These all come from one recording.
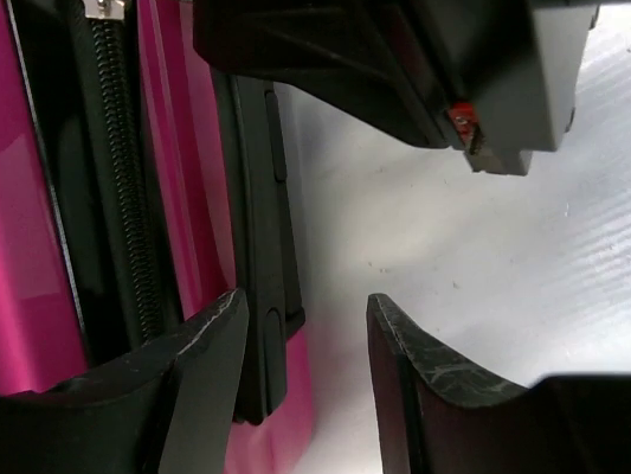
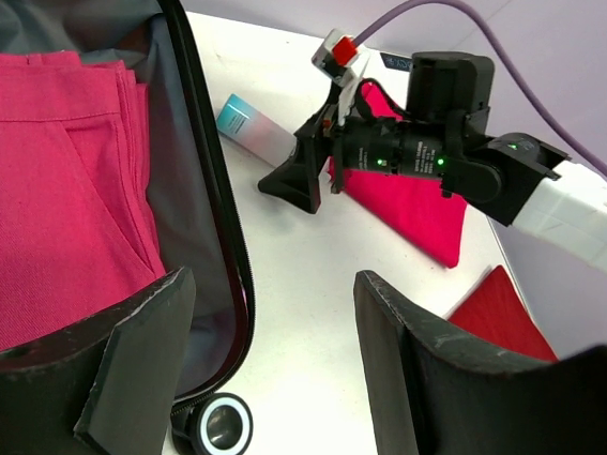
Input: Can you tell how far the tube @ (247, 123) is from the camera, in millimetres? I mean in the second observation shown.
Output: The tube @ (247, 123) is at a depth of 477 mm.
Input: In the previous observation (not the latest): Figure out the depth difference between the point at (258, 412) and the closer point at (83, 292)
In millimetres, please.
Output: The additional distance from the camera to the point at (258, 412), beyond the point at (83, 292), is 39 mm.
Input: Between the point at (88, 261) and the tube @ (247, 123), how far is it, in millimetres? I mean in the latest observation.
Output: The Euclidean distance from the tube @ (247, 123) to the point at (88, 261) measures 237 mm.
